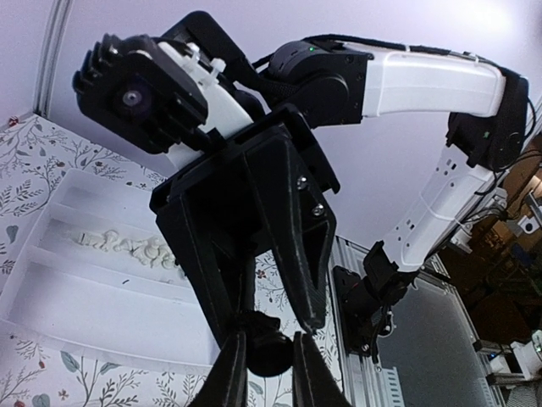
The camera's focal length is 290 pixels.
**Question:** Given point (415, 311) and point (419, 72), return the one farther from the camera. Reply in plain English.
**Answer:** Farther: point (415, 311)

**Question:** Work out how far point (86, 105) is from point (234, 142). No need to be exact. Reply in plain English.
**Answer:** It's about 3 inches.

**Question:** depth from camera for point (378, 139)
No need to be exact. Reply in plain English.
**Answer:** Estimated at 22 inches.

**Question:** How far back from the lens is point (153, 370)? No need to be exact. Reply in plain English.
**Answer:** Around 10 inches.

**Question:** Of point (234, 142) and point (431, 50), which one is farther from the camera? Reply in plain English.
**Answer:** Point (431, 50) is the farther one.

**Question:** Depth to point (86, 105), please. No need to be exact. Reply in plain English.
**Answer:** Its depth is about 4 inches.

